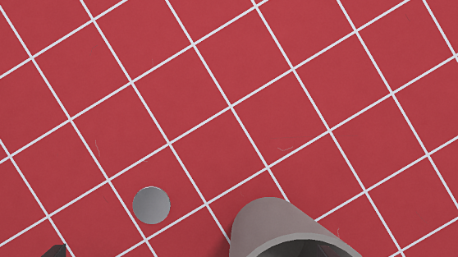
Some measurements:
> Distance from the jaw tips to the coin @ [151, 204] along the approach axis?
Estimated 11.0 centimeters.
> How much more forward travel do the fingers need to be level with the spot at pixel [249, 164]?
11.1 centimeters or so.
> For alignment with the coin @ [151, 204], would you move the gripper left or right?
Left for the coin @ [151, 204].
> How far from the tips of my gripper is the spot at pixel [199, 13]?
It's 15.3 centimeters.
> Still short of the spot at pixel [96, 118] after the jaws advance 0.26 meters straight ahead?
no
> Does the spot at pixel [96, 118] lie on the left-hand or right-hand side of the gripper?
My answer: left.
